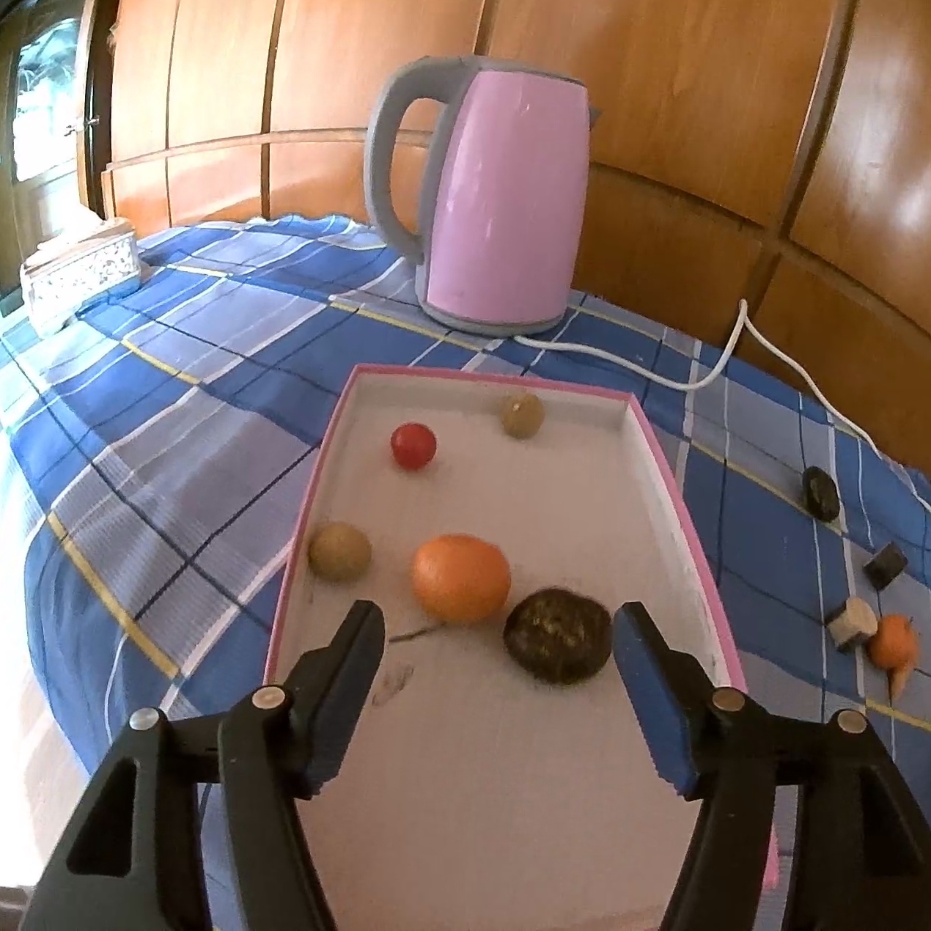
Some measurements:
(1) Looking at a transparency of this image from the side where it reads correctly, is the pink-rimmed tray seen at (668, 491) to the left or right?
A) right
B) left
Solution: A
(2) Which way, left or right in the camera's view, would the dark rough-skinned fruit seen at (558, 635) move if kicked on the side turned away from the small red fruit seen at (414, 446)?
A) right
B) left
Solution: B
(3) If someone looks at a mirrored copy of this photo, which side, right or left, should they search for the pink-rimmed tray seen at (668, 491)?
A) left
B) right
Solution: A
(4) In a mirror-image copy of this picture, where would the tan fruit seen at (339, 553) be relative to the pink electric kettle: right or left?
A) left
B) right
Solution: B
